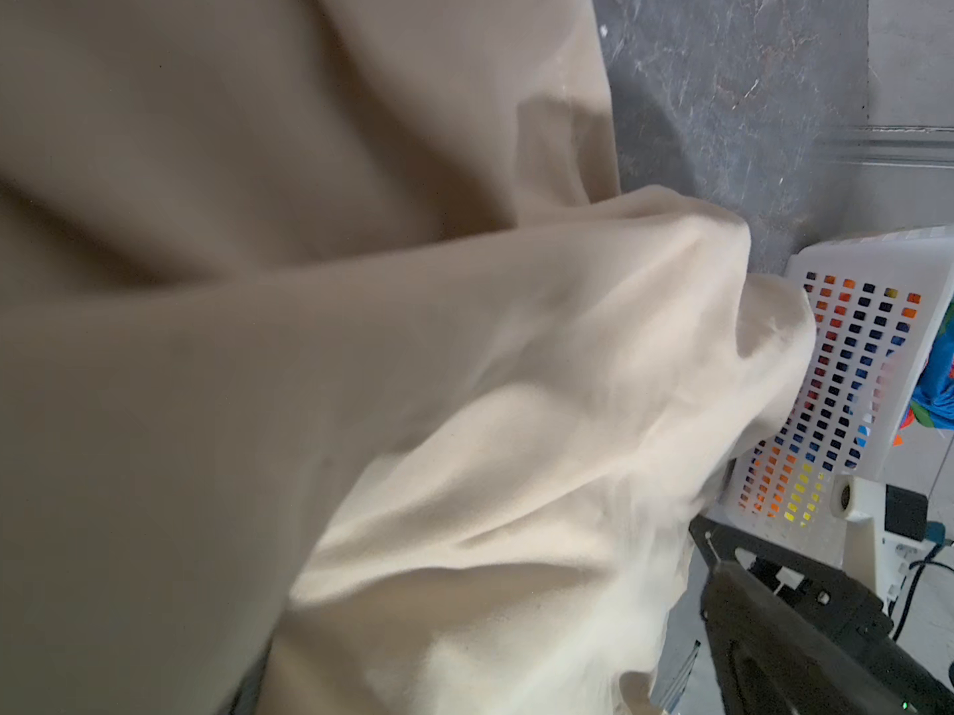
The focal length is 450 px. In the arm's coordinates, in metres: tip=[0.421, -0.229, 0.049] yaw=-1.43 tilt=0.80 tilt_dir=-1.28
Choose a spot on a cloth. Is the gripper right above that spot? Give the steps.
Cloth: at (316, 138)
Where the gripper would land: (409, 536)
Gap right in the picture ~ -0.009 m
Gap up in the picture ~ 0.085 m
Picture right, in the arm's axes = (cos(yaw), sin(yaw)) = (cos(-1.43), sin(-1.43)) = (0.140, -0.990)
Picture up, in the arm's axes = (-sin(yaw), cos(yaw)) = (0.990, 0.140)
Move = gap right * picture right + gap up * picture up = -0.009 * (0.140, -0.990) + 0.085 * (0.990, 0.140) = (0.083, 0.021) m
Goal = tip + move = (0.421, -0.229) + (0.083, 0.021) = (0.504, -0.208) m
Length of the move = sqrt(0.083**2 + 0.021**2) = 0.086 m
Lined up (within 0.02 m)? 0.086 >= 0.02, so no
